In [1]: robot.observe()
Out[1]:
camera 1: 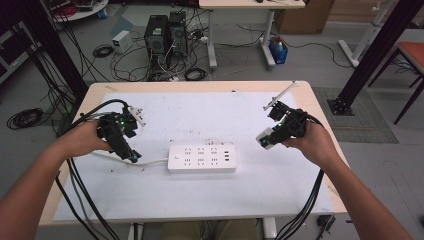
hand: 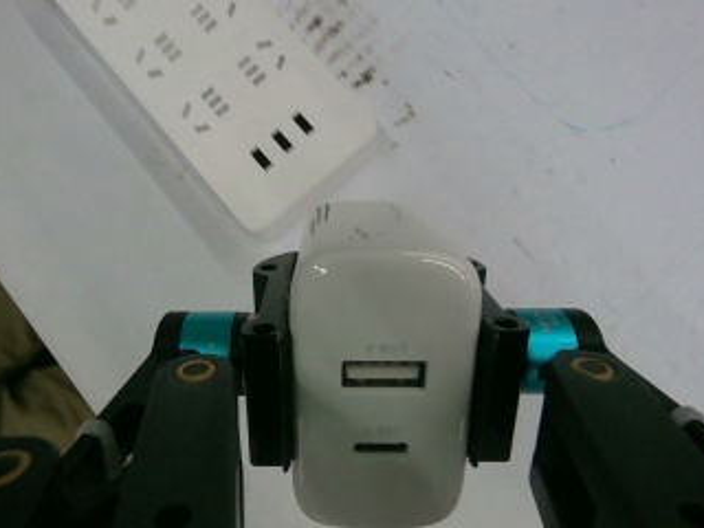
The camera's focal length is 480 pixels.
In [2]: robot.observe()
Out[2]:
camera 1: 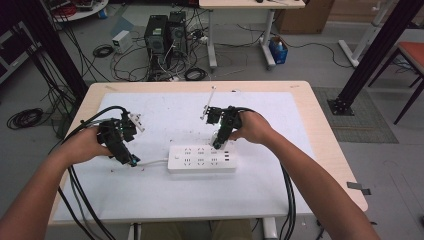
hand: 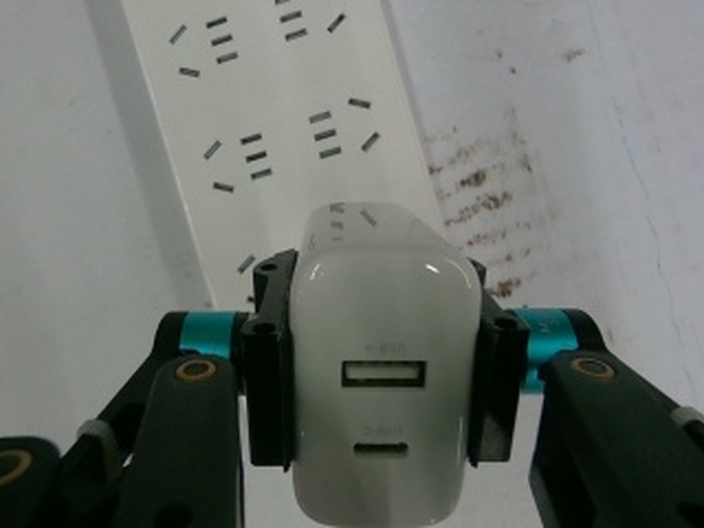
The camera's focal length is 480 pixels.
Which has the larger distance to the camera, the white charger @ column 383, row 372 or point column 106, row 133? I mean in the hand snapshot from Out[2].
point column 106, row 133
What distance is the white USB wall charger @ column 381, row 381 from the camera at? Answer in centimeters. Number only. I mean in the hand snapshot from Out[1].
8.1
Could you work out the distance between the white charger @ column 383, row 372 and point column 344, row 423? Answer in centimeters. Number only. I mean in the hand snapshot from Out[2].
1.1
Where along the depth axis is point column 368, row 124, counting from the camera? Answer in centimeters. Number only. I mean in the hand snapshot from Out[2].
16.4
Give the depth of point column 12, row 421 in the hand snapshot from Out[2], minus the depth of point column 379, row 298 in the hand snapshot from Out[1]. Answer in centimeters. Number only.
12.4
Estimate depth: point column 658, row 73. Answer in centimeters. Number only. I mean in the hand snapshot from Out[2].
19.2
